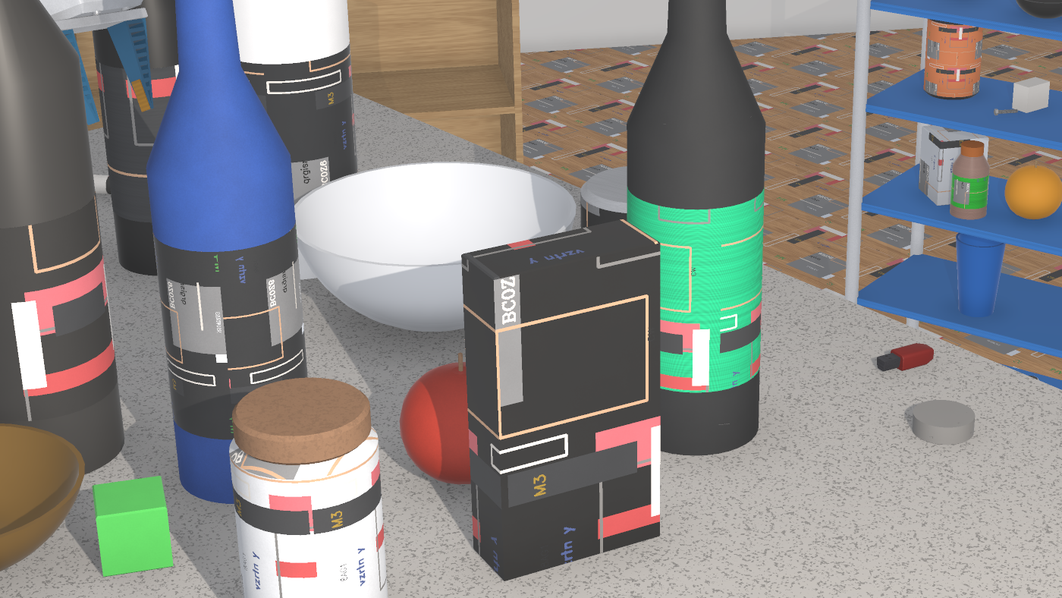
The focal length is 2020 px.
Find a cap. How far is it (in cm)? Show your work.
Position in the image: (943, 422)
Edge pixels: (912, 422), (974, 422)
Size in pixels = 974 - 912 = 62 px
True size ≈ 3.5 cm
Depth = focal length × true size / size in pixels = 2020 × 3.5 / 62 = 114.0 cm
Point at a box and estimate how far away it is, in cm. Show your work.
Position in the image: (563, 395)
Edge pixels: (560, 233), (573, 561)
Size in pixels = √((573 - 560)² + (561 - 233)²) = 328 px
True size ≈ 17.3 cm
Depth = focal length × true size / size in pixels = 2020 × 17.3 / 328 = 106.5 cm
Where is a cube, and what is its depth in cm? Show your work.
Position in the image: (132, 526)
Edge pixels: (127, 480), (138, 571)
Size in pixels = √((138 - 127)² + (571 - 480)²) = 92 px
True size ≈ 4.8 cm
Depth = focal length × true size / size in pixels = 2020 × 4.8 / 92 = 105.4 cm
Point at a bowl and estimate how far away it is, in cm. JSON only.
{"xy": [420, 233], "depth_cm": 140.2}
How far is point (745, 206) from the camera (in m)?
1.097
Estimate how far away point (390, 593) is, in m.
1.023
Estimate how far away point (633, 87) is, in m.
4.199
